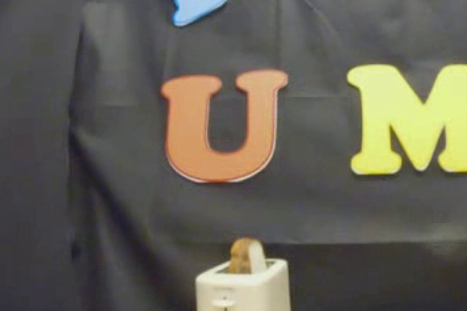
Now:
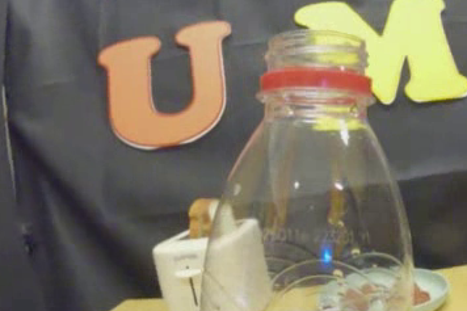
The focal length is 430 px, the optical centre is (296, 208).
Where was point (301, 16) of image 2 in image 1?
[353, 76]
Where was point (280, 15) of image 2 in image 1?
[334, 72]
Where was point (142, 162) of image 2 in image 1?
[190, 192]
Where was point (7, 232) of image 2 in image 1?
[53, 237]
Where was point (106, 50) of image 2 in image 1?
[170, 82]
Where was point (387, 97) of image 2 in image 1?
[421, 164]
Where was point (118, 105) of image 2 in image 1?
[175, 137]
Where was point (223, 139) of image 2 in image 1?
[267, 183]
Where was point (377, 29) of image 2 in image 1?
[421, 96]
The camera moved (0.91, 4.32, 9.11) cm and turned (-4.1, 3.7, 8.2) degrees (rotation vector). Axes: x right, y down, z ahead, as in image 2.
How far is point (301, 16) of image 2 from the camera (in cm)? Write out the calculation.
Same point in image 1: (353, 76)
Lens distortion: too large to triangulate
Depth by eye: about 86.3 cm
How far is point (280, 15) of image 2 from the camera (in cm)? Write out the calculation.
Same point in image 1: (334, 72)
Lens distortion: too large to triangulate
Depth by eye: about 86.6 cm
